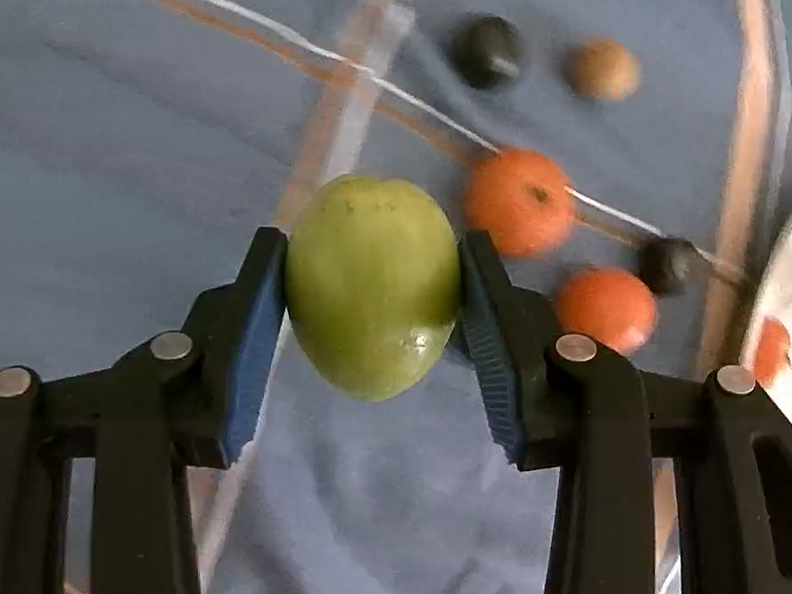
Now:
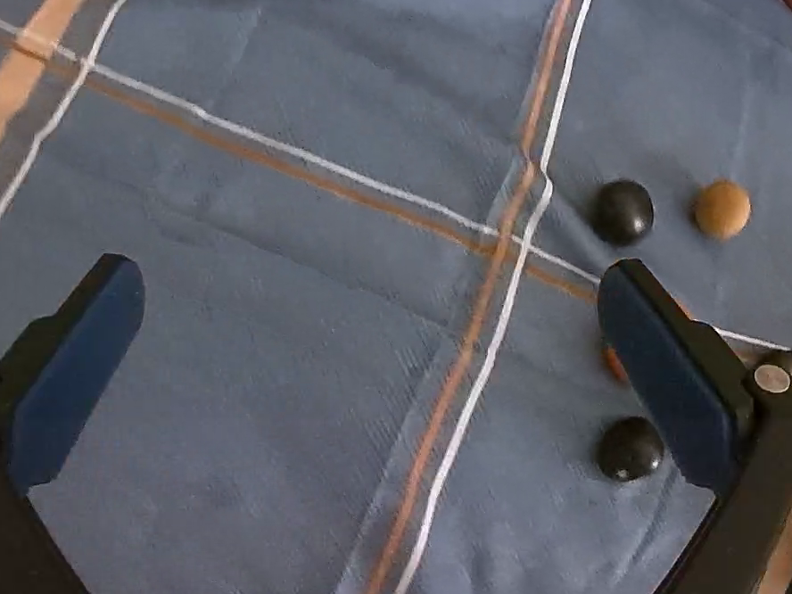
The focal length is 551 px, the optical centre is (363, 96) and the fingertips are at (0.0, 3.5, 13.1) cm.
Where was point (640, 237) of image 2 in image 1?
[508, 82]
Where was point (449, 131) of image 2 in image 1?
out of view
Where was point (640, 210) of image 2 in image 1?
[510, 51]
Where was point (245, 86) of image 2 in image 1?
out of view
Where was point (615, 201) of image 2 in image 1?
[482, 38]
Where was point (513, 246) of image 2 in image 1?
[360, 76]
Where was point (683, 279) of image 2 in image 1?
[554, 138]
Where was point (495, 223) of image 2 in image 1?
[343, 50]
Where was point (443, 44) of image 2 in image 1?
out of view
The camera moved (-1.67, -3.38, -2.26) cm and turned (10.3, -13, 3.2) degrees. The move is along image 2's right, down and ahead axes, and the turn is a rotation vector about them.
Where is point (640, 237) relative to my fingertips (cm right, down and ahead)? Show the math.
Match in image 1: (508, 82)
Lens distortion: too large to triangulate
Estimated depth ≈ 20.6 cm
Right of the camera ≈ 11.7 cm
Down from the camera ≈ 6.0 cm
From the fingertips = (right, down, depth) − fingertips = (11.7, 6.0, 20.6) − (0.0, 3.5, 13.1) = (11.7, 2.5, 7.5) cm
Between the fingers? no
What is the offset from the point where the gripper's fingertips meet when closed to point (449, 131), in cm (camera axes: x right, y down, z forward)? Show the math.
Match in image 1: out of view, so can't triangulate
Estimated depth ≈ 23.2 cm
Right of the camera = (x − centre x) × depth ÷ focal length = (449 − 363) × 23.2 ÷ 551 = 3.6 cm
Down from the camera = (y − centre y) × depth ÷ focal length = (131 − 96) × 23.2 ÷ 551 = 1.5 cm
From the fingertips = (right, down, depth) − fingertips = (3.6, 1.5, 23.2) − (0.0, 3.5, 13.1) = (3.6, -2.0, 10.1) cm
Between the fingers? no
